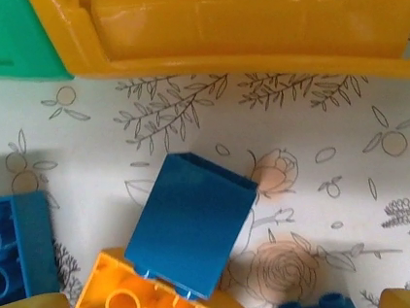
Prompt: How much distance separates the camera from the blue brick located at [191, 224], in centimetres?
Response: 12.1 cm

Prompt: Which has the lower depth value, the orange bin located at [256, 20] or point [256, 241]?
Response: The orange bin located at [256, 20]

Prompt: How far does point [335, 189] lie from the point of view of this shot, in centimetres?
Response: 14.4 cm

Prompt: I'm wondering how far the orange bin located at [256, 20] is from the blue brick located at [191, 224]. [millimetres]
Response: 65 mm

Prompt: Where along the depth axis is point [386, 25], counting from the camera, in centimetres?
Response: 10.1 cm

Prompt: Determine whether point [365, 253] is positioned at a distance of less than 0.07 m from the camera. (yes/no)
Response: No

